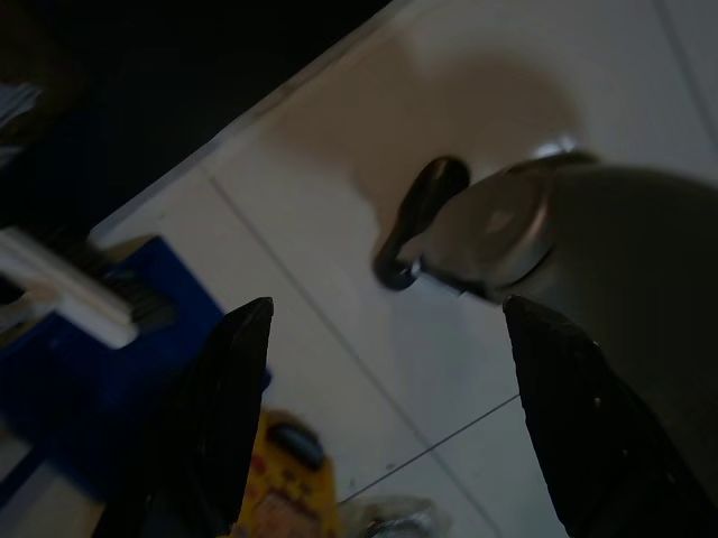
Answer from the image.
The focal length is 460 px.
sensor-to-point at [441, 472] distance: 28.8 inches
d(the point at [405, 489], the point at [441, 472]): 2.6 inches
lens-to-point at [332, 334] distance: 25.4 inches
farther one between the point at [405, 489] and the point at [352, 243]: the point at [405, 489]
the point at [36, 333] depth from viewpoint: 21.6 inches
